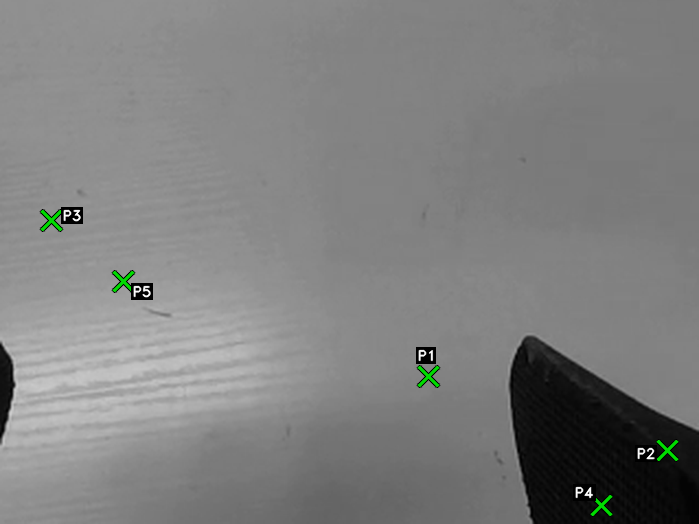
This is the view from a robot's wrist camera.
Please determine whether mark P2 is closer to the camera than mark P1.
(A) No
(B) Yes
(B)
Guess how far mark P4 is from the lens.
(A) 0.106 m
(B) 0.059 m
(A)
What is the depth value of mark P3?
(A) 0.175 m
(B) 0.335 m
(B)
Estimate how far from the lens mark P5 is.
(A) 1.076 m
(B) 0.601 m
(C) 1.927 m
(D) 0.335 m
(D)
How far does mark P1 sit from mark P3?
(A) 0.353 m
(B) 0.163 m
(B)
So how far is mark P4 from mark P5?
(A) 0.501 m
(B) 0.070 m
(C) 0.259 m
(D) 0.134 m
(C)
